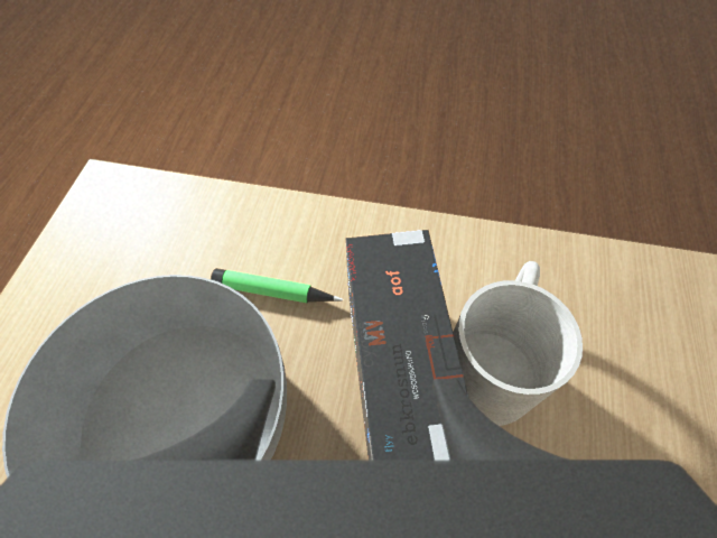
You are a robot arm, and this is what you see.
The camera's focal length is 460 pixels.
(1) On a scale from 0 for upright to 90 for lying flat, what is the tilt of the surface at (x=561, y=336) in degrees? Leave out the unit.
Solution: 0
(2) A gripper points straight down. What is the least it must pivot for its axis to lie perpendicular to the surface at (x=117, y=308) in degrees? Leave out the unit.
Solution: 85
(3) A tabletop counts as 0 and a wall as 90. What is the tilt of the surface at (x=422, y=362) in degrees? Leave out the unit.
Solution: 0
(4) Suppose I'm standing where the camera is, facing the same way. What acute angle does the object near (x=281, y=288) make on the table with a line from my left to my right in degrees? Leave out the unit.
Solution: 12
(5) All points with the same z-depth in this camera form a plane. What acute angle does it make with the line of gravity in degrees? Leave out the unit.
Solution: 60
